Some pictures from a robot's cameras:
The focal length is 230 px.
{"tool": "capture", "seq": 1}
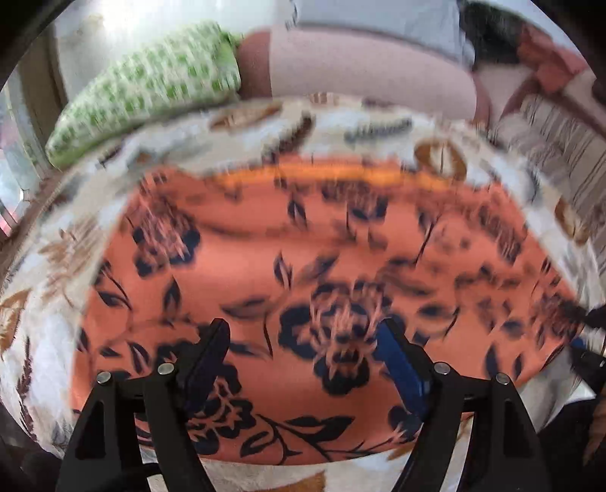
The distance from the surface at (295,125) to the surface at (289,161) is 15.4 cm.
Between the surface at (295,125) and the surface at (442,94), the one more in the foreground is the surface at (295,125).
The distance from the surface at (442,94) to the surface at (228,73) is 57.1 cm.
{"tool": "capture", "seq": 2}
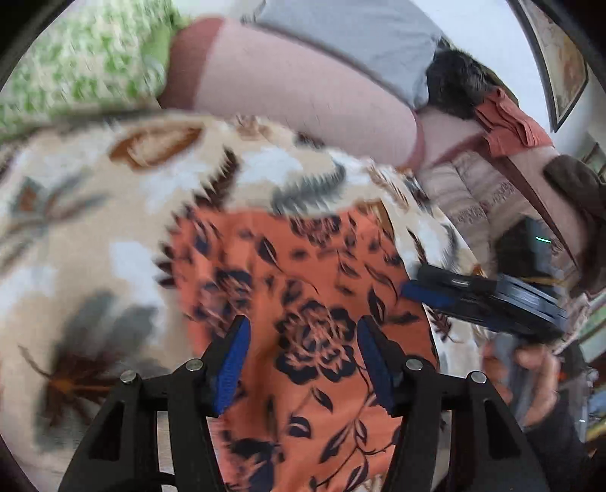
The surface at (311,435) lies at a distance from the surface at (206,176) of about 28.6 cm.
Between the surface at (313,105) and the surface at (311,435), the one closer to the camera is the surface at (311,435).
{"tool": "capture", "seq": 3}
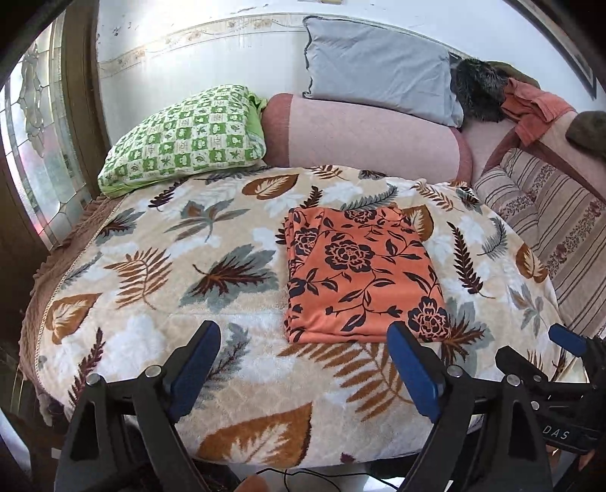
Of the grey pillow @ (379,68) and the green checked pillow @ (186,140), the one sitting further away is the grey pillow.
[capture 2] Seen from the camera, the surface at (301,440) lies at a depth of 10.8 cm.
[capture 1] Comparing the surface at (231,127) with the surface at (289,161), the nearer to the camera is the surface at (289,161).
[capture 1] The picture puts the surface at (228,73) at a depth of 35.3 cm.
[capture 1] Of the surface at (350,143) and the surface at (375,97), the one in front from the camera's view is the surface at (350,143).
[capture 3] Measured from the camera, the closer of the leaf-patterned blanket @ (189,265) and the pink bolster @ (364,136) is the leaf-patterned blanket.
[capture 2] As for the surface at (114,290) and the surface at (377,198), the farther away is the surface at (377,198).
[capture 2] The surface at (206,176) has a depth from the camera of 26.0 cm.
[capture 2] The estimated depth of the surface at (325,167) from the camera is 41.5 cm.
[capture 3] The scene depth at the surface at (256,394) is 24.0 cm.
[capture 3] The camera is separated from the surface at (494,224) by 52.9 cm.
